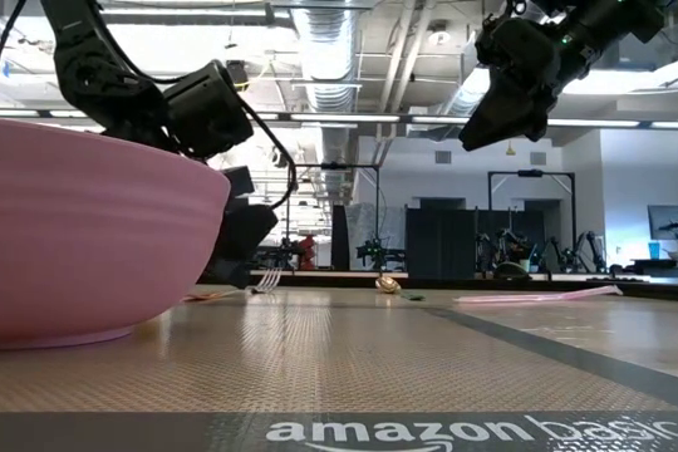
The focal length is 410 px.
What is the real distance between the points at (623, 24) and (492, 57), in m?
0.123
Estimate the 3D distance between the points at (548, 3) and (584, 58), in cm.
7.6
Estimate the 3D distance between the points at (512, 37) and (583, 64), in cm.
10.5
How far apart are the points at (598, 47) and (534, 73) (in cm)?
10.6
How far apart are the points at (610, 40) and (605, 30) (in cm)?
1.4
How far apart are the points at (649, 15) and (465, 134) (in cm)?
20.0
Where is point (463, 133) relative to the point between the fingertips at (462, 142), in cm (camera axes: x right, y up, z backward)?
-0.4, 0.6, 1.7
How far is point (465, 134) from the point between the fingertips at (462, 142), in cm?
1.8
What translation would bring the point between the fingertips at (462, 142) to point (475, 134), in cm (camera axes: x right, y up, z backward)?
0.6, 0.3, 2.4
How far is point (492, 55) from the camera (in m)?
0.468
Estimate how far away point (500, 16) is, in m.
0.425
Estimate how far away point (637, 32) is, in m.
0.423
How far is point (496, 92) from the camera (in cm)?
42.9
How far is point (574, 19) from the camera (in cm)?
40.9
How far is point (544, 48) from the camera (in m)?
0.353
